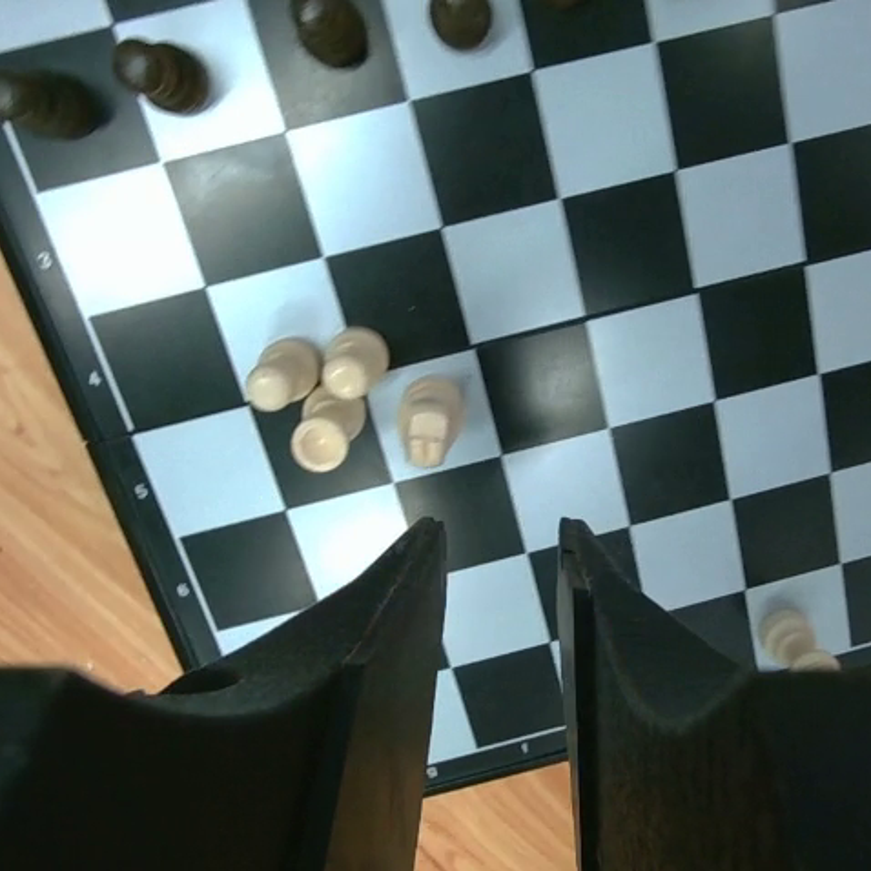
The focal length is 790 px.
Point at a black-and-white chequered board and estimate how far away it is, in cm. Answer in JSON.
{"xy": [676, 217], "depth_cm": 20.9}
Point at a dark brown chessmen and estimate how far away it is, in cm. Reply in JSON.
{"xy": [161, 71], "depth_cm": 16.6}
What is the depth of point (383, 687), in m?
0.08
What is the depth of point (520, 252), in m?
0.21
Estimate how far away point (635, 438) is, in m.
0.23
